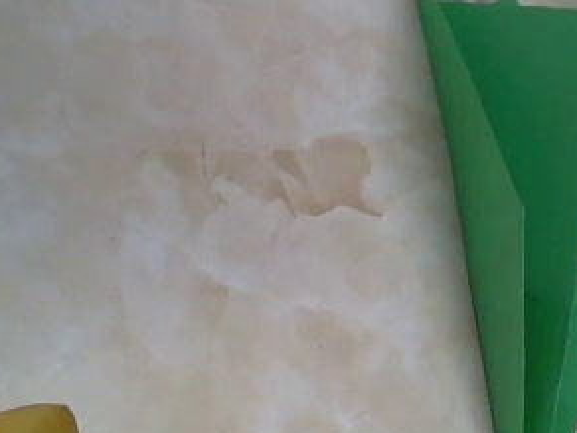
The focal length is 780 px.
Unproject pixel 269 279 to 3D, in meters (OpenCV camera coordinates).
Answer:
(-0.005, 0.018, 0.233)

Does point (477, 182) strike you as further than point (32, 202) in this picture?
Yes

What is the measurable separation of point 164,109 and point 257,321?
66 mm

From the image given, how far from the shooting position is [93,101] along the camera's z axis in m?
0.210

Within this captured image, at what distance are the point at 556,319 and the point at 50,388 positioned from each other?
0.155m

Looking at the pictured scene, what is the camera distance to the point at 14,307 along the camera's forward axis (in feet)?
0.628

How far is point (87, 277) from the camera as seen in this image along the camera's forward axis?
0.202m

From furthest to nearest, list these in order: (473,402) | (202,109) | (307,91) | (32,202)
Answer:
1. (473,402)
2. (307,91)
3. (202,109)
4. (32,202)

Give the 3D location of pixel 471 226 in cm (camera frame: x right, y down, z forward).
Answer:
(6.5, 0.3, 27.1)

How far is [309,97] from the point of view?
25.2cm

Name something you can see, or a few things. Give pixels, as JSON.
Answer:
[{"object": "paper plane", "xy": [532, 196]}]

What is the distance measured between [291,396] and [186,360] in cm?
3.6

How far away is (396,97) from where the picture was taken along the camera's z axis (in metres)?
0.274

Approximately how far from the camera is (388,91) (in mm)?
272

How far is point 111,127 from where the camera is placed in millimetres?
212

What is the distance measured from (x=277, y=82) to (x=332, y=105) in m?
0.022

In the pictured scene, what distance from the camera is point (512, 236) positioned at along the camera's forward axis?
232 mm

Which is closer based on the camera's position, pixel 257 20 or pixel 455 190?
pixel 257 20
